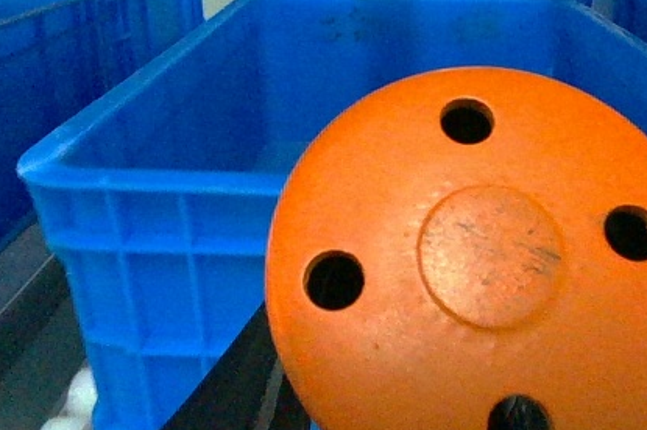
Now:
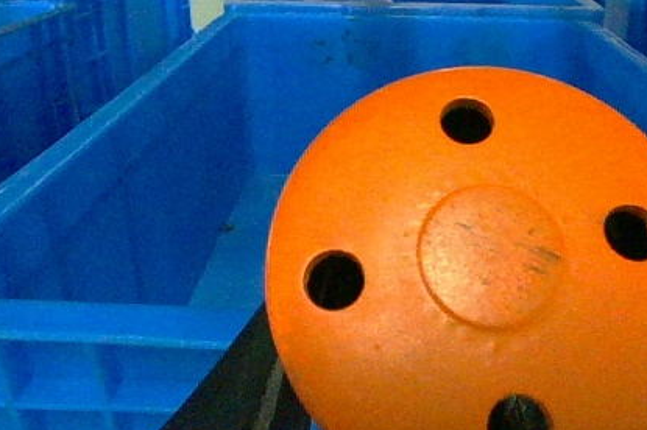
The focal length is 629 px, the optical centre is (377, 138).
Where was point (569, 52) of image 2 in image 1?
[555, 28]
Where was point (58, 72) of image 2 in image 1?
[92, 48]
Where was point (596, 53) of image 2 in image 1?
[578, 27]
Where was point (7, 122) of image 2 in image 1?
[51, 88]
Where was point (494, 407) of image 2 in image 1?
on the gripper
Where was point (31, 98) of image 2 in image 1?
[71, 70]
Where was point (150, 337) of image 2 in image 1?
[228, 188]
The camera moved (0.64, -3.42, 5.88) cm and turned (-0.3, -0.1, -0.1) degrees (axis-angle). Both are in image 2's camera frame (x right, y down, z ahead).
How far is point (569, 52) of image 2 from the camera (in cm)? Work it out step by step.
Same point in image 1: (555, 28)
Lens distortion: small
With the camera's turn undone = (555, 28) rotated by (0.3, 0.1, 0.1) degrees = (557, 25)
Shift in y = 25 − 52 = -27 px
Pixels from centre = 25 − 138 = -113 px
Depth = (focal length × move down − pixels from centre × move ahead) ÷ shift = (629 × (-3.42) − (-113) × 5.88) ÷ (-27) = (-2151.18 − (-664.44)) ÷ (-27) = -1486.74 ÷ (-27) = 55.1 cm
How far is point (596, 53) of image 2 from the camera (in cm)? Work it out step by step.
Same point in image 1: (578, 27)
Lens distortion: small
With the camera's turn undone = (578, 27) rotated by (0.3, 0.1, 0.1) degrees = (580, 24)
Shift in y = 24 − 53 = -29 px
Pixels from centre = 24 − 138 = -114 px
Depth = (focal length × move down − pixels from centre × move ahead) ÷ shift = (629 × (-3.42) − (-114) × 5.88) ÷ (-29) = (-2151.18 − (-670.32)) ÷ (-29) = -1480.86 ÷ (-29) = 51.1 cm
